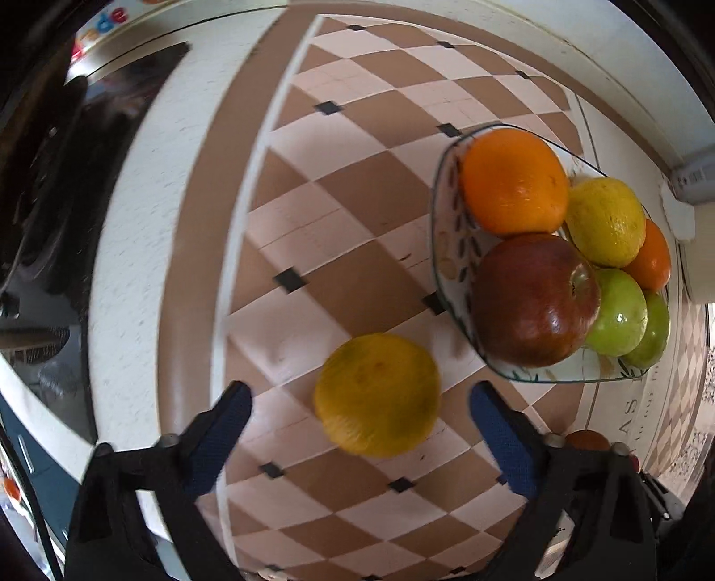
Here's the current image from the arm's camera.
**Question:** With the yellow citrus at (378, 393) as zero, what's the depth of pixel (483, 246)? Roughly is fine. Use a full sentence.
**Answer:** Pixel (483, 246) is more remote from the camera than the yellow citrus at (378, 393) by 5 centimeters.

**Question:** With the red-brown apple at (534, 298) as zero, what's the depth of the plate at (444, 250)? Roughly is fine. Use a full sentence.
**Answer:** The plate at (444, 250) is more remote from the camera than the red-brown apple at (534, 298) by 4 centimeters.

**Question:** With pixel (405, 363) as zero, what's the depth of pixel (275, 324)? Roughly is fine. Use a full sentence.
**Answer:** Pixel (275, 324) is more remote from the camera than pixel (405, 363) by 4 centimeters.

**Question:** With pixel (532, 292) as zero, what's the depth of pixel (304, 391)? Roughly is fine. Use a full sentence.
**Answer:** Pixel (304, 391) is more remote from the camera than pixel (532, 292) by 6 centimeters.

